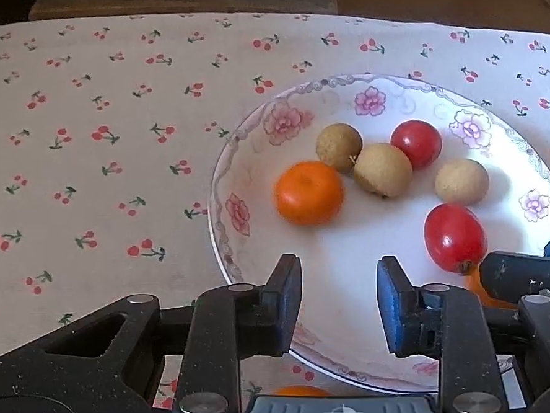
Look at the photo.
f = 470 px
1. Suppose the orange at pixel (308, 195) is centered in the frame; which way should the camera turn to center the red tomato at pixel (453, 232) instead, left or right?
right
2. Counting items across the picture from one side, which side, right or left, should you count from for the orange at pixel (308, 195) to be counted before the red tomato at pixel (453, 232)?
left
